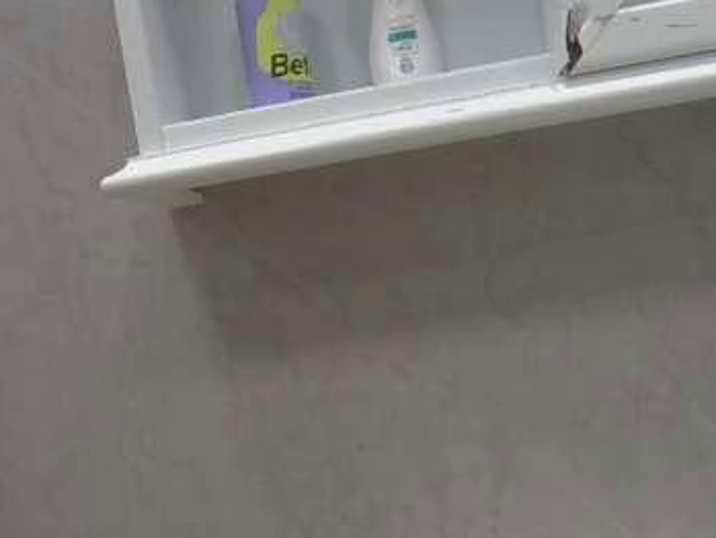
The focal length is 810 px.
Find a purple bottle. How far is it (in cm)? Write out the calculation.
Location: (282, 74)
Opposite edges: (239, 20), (300, 9)
Span in pixels = sqrt((300 - 239)^2 + (20 - 9)^2) = 62 px
Actual span: about 4.1 cm
Depth = focal length * actual span / span in pixels = 810 * 4.1 / 62 = 53.6 cm
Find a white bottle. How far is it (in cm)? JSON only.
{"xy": [405, 44], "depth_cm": 53.8}
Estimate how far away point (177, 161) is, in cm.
50.8
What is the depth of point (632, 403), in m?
0.606
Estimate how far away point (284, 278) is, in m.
0.629
